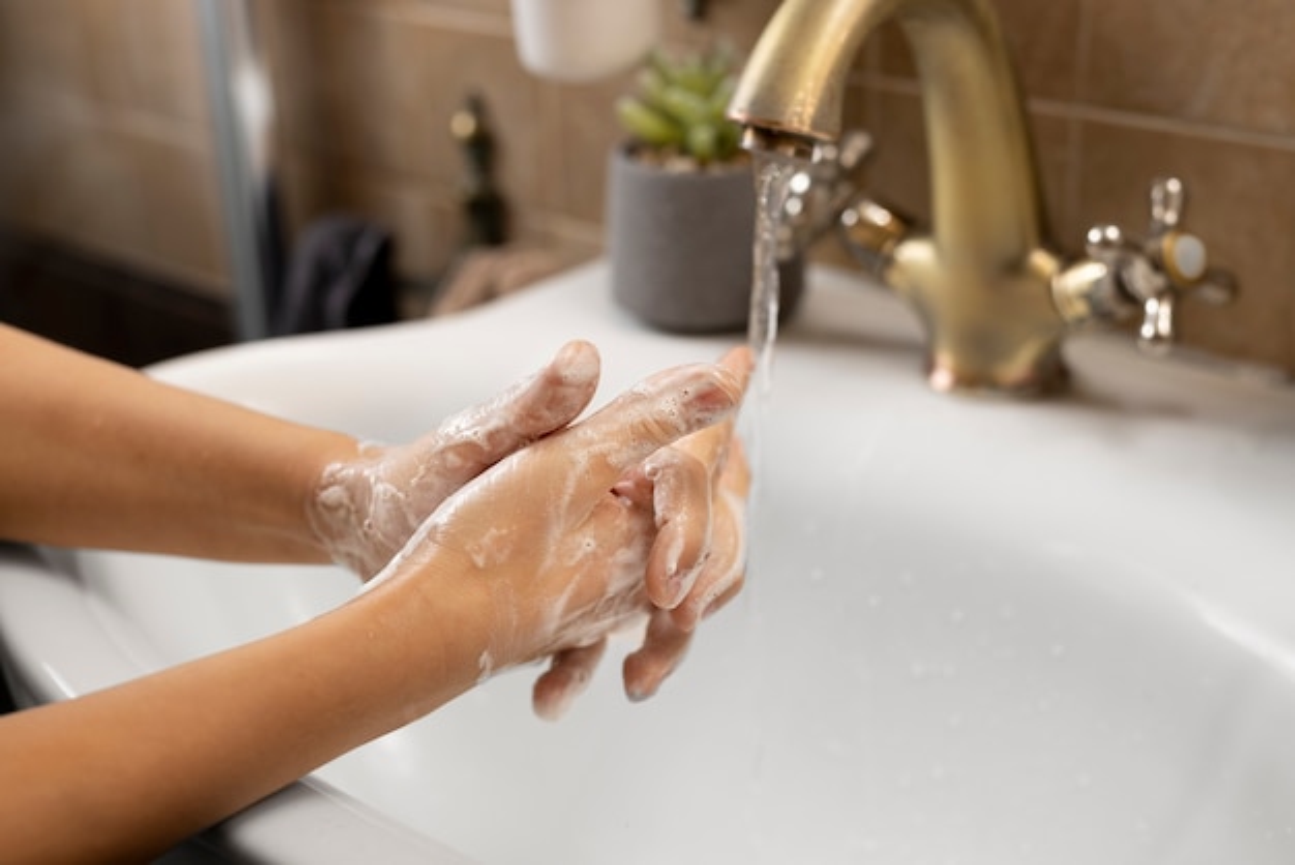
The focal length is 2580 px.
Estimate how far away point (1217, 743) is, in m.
0.959
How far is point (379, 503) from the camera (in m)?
0.950
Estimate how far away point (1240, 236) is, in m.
1.106
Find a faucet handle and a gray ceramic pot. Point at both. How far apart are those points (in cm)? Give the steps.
Faucet handle: at (1159, 265), depth ≈ 105.3 cm
Gray ceramic pot: at (685, 247), depth ≈ 115.5 cm
Offset across the image ≈ 19.2 cm
Depth offset = 115.5 - 105.3 = 10.2 cm
Total distance = √(offset across the image² + depth offset²) = √(19.2² + 10.2²) = 21.7 cm
